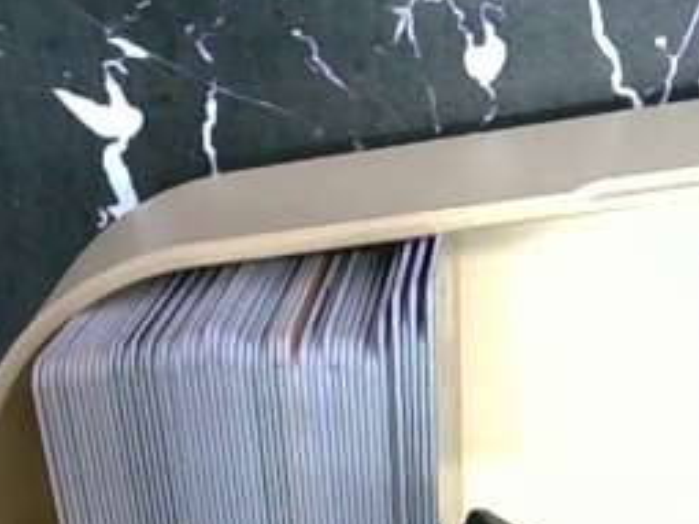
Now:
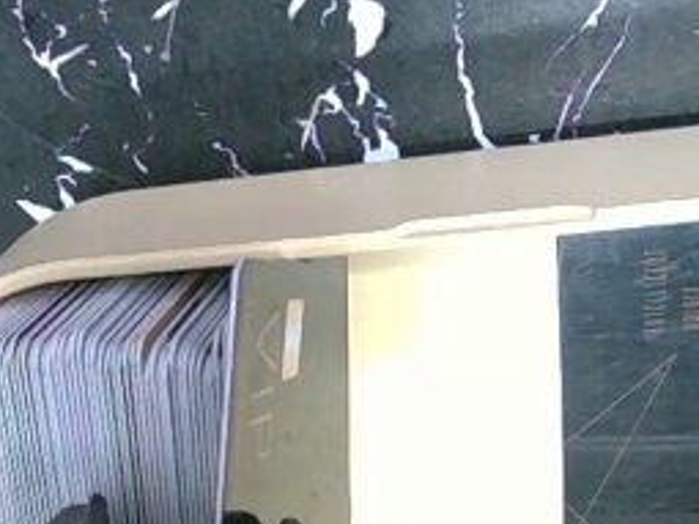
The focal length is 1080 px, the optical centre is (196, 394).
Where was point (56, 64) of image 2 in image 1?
out of view
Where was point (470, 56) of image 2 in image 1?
out of view
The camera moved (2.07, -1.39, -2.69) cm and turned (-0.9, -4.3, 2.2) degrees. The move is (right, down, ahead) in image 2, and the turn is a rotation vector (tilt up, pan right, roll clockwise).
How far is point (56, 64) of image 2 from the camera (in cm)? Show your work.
Match in image 1: out of view, so can't triangulate
Depth by eye ≈ 17.9 cm
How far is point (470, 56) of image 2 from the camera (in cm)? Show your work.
Match in image 1: out of view, so can't triangulate
Depth by eye ≈ 16.8 cm
